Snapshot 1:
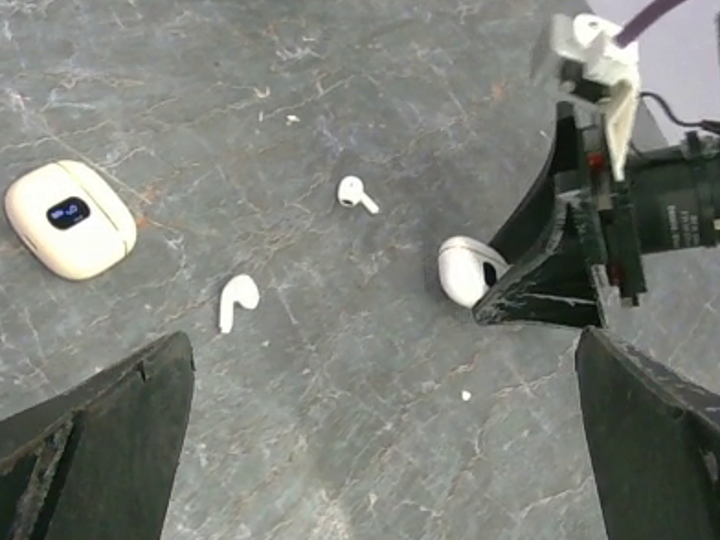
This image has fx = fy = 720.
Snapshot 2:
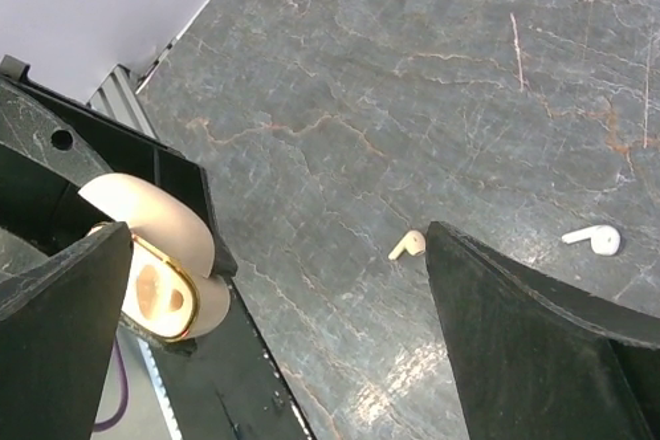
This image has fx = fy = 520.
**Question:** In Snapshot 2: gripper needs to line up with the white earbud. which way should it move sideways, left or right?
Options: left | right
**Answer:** right

